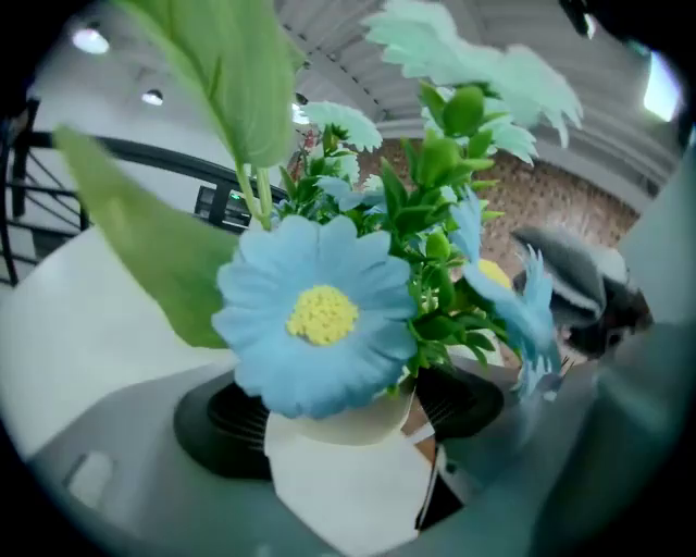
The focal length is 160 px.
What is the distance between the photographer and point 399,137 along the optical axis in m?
1.834

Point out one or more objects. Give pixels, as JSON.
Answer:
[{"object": "cream flower pot", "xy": [327, 428]}]
